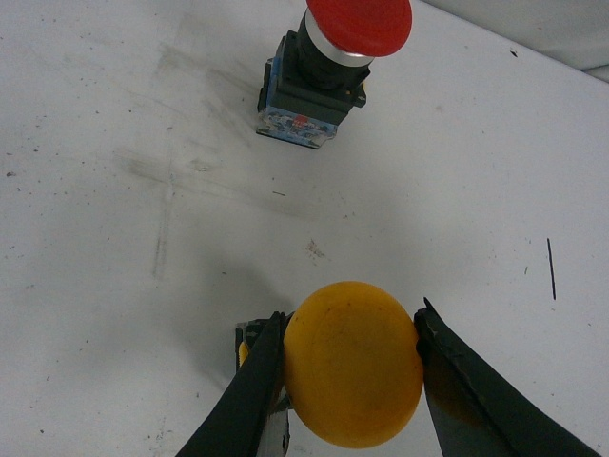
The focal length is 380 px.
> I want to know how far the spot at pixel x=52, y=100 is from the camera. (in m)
0.150 meters.
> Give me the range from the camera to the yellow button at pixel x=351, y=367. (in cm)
8.7 centimeters.
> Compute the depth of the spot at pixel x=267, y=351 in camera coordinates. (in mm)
81 millimeters.
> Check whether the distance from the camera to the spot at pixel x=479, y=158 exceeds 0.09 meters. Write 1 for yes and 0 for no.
1
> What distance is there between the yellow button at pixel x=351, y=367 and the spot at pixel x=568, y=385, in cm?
19.2 centimeters.
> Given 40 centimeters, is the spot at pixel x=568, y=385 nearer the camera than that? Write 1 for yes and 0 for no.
1
